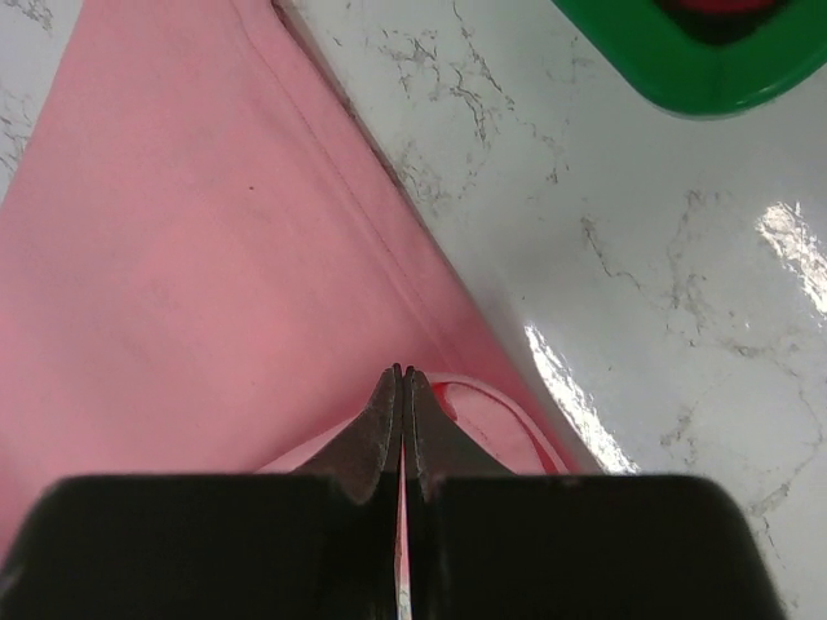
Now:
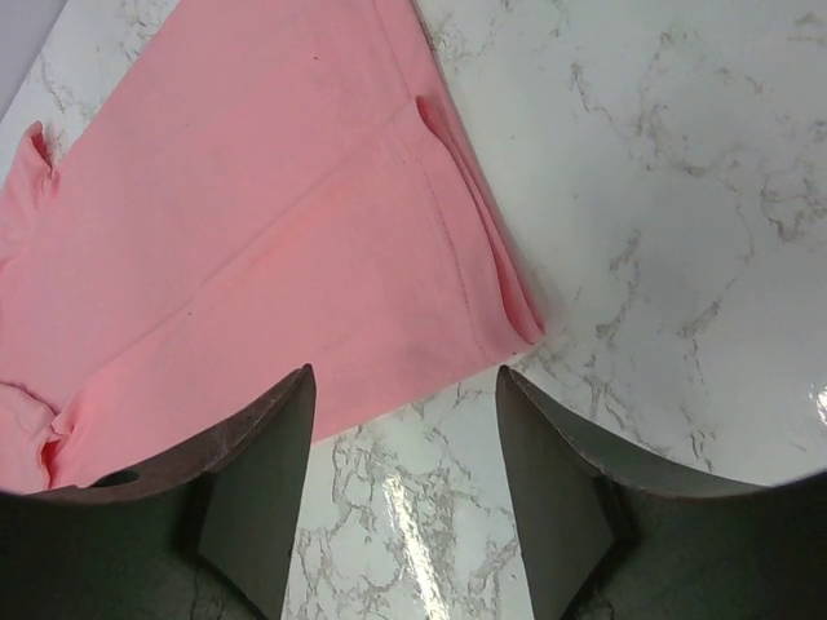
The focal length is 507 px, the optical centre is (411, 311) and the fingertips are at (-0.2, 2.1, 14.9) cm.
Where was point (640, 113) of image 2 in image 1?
[673, 281]
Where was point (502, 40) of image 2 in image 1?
[485, 181]
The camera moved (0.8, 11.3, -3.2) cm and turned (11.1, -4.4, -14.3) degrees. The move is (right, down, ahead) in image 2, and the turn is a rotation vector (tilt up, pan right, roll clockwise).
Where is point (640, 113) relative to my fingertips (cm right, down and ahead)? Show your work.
Same point in image 1: (673, 281)
Lens distortion: small
With the camera's turn undone = (673, 281) rotated by (-11.1, 4.4, 14.3) degrees = (717, 455)
Disparity in y = 455 − 113 = 342 px
Pixels from centre = 455 − 311 = 144 px
Depth = (focal length × move down − pixels from centre × move ahead) ÷ disparity = (507 × 11.3 − 144 × (-3.2)) ÷ 342 = (5729.1 − (-460.8)) ÷ 342 = 6189.9 ÷ 342 = 18.1 cm
Right of the camera ≈ 8.3 cm
Down from the camera ≈ -7.2 cm
From the fingertips = (right, down, depth) − fingertips = (8.3, -7.2, 18.1) − (-0.2, 2.1, 14.9) = (8.5, -9.3, 3.2) cm
Is that point where the fingertips would close? no
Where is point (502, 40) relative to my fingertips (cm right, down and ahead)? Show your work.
Same point in image 1: (485, 181)
Lens distortion: small
With the camera's turn undone = (485, 181) rotated by (-11.1, 4.4, 14.3) degrees = (540, 306)
Disparity in y = 306 − 40 = 266 px
Pixels from centre = 306 − 311 = -5 px
Depth = (focal length × move down − pixels from centre × move ahead) ÷ disparity = (507 × 11.3 − (-5) × (-3.2)) ÷ 266 = (5729.1 − 16) ÷ 266 = 5713.1 ÷ 266 = 21.5 cm
Right of the camera = (x − centre x) × depth ÷ focal length = (502 − 411) × 21.5 ÷ 507 = 3.9 cm
Down from the camera = (y − centre y) × depth ÷ focal length = (40 − 311) × 21.5 ÷ 507 = -11.5 cm
From the fingertips = (right, down, depth) − fingertips = (3.9, -11.5, 21.5) − (-0.2, 2.1, 14.9) = (4.1, -13.6, 6.6) cm
Is that point where the fingertips would close? no
